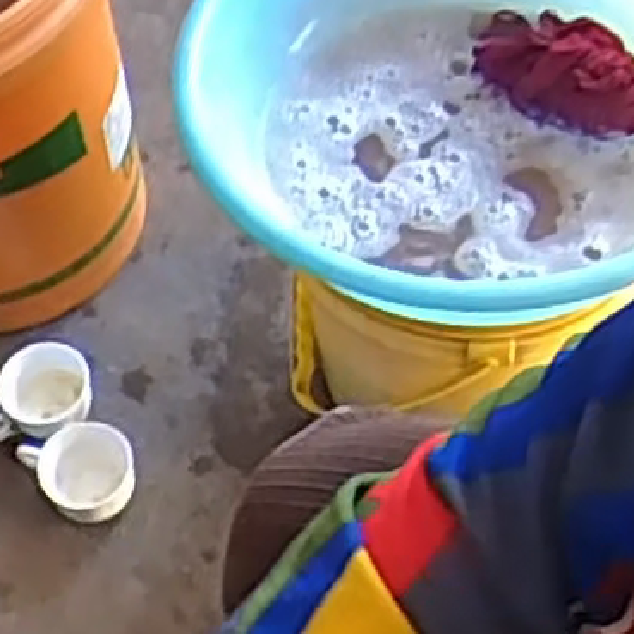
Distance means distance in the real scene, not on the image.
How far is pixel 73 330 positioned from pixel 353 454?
0.652 m

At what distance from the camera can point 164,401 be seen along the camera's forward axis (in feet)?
3.411

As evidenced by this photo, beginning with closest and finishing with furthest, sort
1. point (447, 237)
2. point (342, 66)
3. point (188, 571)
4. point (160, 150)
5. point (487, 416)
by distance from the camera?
point (487, 416), point (447, 237), point (342, 66), point (188, 571), point (160, 150)

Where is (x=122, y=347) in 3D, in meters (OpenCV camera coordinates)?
(-0.164, 0.026, 1.070)

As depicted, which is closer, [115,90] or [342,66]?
[342,66]

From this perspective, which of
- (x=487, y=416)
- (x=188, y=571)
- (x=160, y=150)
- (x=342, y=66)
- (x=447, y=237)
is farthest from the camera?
(x=160, y=150)

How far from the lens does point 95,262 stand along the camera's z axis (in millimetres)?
1071

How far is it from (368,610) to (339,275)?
0.985 ft

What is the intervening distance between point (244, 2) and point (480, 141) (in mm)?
178

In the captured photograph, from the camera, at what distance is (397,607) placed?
0.388 metres

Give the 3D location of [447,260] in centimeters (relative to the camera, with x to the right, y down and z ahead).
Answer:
(7.9, -3.4, 76.6)

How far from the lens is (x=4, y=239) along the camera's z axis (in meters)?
1.006

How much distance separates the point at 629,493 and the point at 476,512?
0.182 ft

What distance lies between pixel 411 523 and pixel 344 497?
1.30 inches

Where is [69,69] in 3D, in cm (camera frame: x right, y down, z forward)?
(-17.8, -17.8, 90.0)

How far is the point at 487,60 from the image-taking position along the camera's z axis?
838mm

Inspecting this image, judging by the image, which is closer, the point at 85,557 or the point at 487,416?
the point at 487,416

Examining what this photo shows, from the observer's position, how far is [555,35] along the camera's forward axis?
806mm

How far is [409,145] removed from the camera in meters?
0.817

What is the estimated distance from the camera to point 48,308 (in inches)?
42.77

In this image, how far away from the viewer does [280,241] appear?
2.227 feet

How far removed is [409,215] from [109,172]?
333 mm
